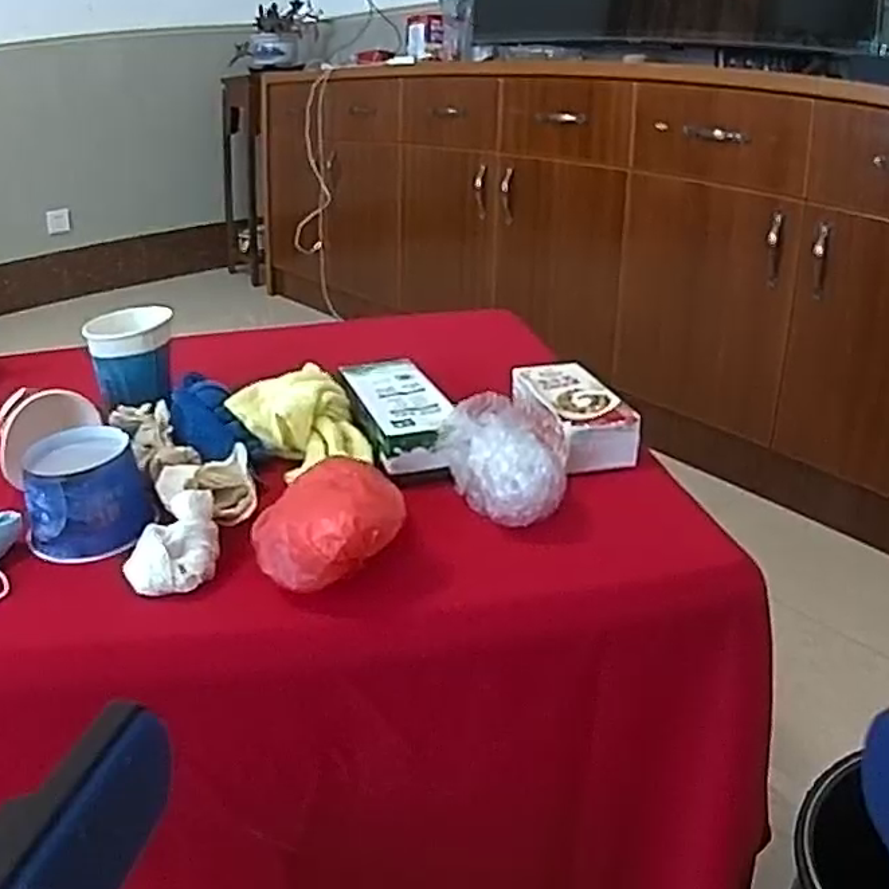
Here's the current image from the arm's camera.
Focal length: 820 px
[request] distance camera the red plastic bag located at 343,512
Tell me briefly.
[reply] 0.381 m or so.
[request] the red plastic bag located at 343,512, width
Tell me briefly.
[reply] Probably around 0.076 m.
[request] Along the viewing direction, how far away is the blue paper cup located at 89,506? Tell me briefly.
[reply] The blue paper cup located at 89,506 sits about 0.411 m away.
